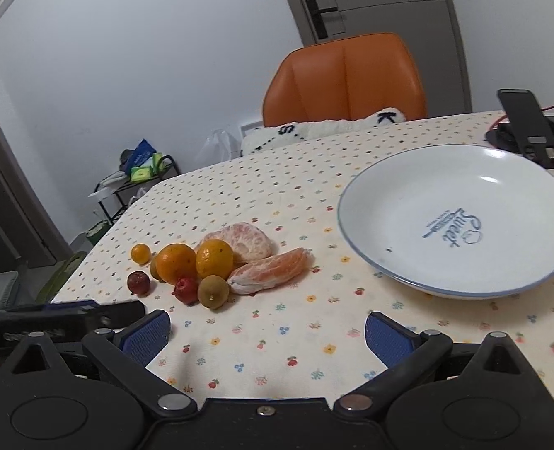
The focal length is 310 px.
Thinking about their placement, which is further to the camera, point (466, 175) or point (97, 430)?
point (466, 175)

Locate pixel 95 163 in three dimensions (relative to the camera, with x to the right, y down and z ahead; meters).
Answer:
(-1.406, -0.491, 2.077)

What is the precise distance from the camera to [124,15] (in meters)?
1.424

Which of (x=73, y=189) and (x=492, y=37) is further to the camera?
(x=73, y=189)

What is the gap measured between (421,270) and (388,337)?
0.412 feet

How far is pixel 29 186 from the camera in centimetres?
206.1

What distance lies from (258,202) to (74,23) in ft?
7.165

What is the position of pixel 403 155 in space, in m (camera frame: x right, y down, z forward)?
(0.133, -0.074, 0.301)

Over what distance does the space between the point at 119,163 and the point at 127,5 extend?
45.41 inches

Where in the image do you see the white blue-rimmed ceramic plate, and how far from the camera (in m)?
(460,293), 0.147 m

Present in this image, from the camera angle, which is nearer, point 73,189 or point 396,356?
point 396,356

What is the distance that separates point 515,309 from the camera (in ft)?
0.519

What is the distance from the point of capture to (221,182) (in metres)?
0.503

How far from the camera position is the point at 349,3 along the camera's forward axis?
129.9 cm

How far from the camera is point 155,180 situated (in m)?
1.884

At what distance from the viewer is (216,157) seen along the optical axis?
5.470ft

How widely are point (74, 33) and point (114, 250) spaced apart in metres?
2.072

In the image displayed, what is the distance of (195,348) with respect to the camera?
0.739 feet
